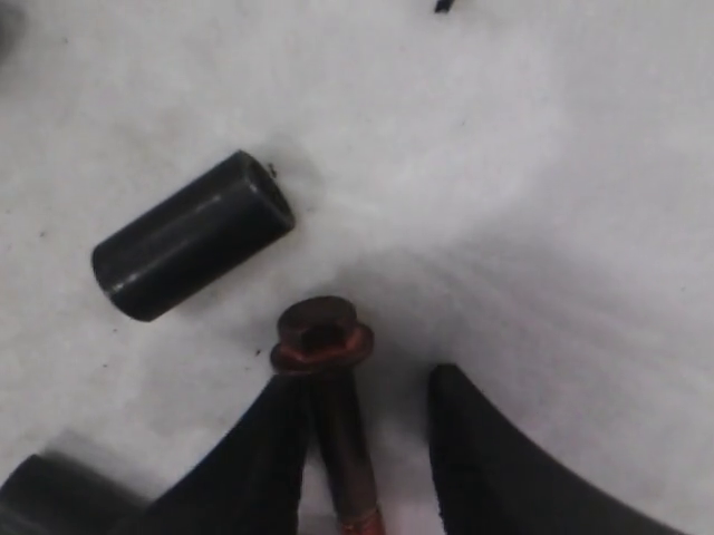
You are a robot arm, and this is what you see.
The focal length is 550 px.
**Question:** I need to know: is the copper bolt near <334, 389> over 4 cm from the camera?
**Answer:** Yes

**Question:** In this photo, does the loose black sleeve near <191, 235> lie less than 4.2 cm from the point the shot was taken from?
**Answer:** No

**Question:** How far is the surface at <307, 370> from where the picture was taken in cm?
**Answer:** 10.1 cm

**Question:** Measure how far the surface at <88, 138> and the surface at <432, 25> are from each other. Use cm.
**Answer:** 6.9 cm

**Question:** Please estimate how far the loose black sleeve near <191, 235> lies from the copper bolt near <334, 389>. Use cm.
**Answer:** 4.0 cm

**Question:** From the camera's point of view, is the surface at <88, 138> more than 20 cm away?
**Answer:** No

